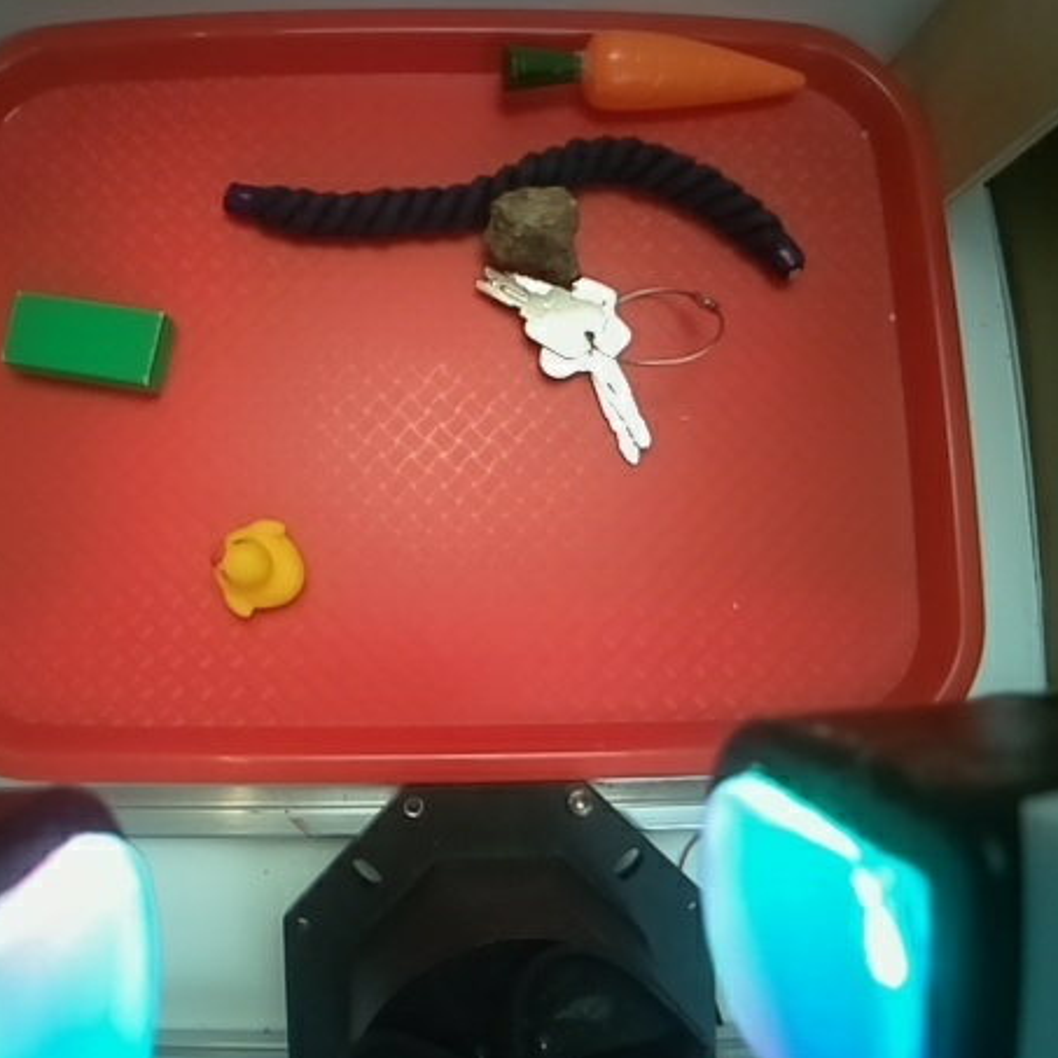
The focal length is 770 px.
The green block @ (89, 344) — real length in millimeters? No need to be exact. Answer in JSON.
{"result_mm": 61}

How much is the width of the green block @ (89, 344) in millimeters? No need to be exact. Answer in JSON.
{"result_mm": 30}

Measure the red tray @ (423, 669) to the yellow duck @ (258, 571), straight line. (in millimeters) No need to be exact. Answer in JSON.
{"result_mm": 71}

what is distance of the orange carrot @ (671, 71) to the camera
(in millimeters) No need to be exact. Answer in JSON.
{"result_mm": 292}

